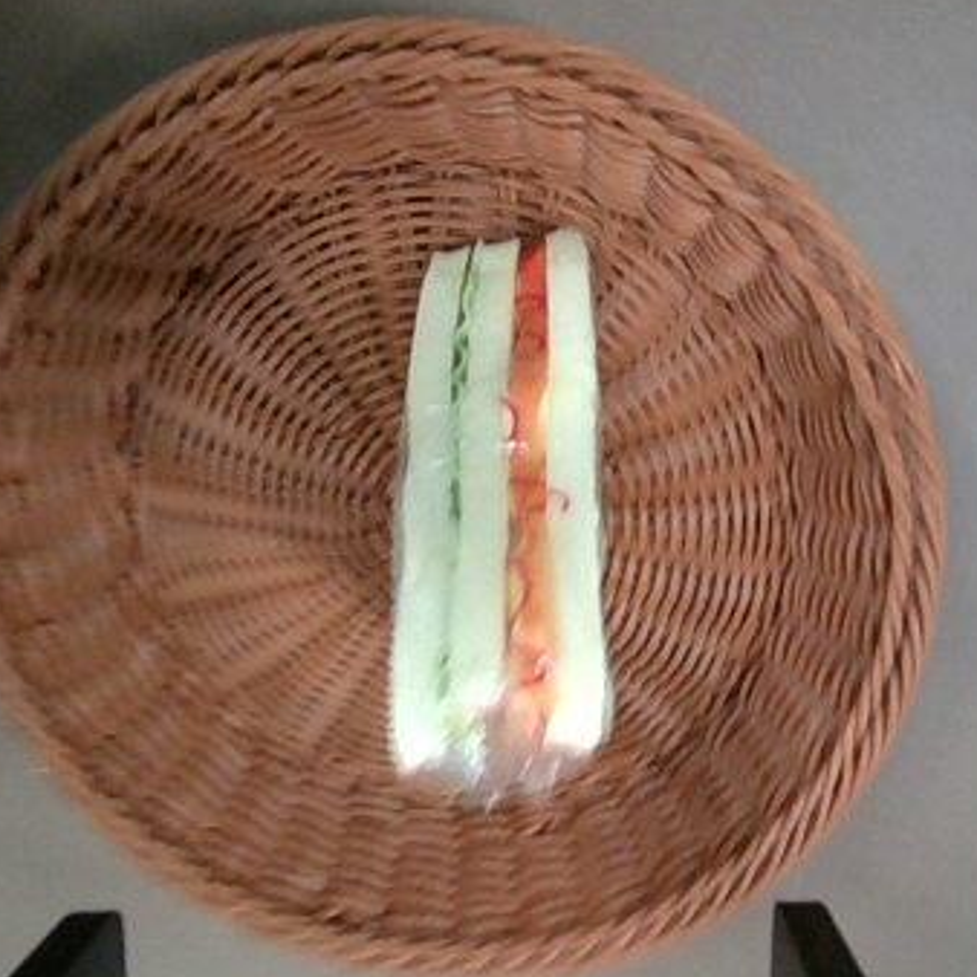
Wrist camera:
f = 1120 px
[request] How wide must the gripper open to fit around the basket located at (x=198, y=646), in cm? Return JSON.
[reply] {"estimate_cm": 29.6}
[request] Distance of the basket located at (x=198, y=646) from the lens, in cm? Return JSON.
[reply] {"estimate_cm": 36.5}
